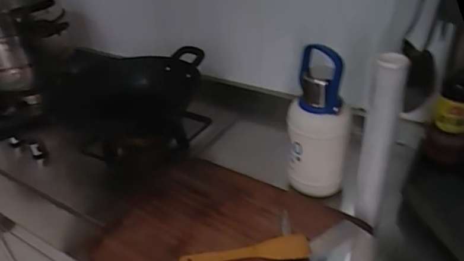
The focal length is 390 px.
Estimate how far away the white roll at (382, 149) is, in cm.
59.5
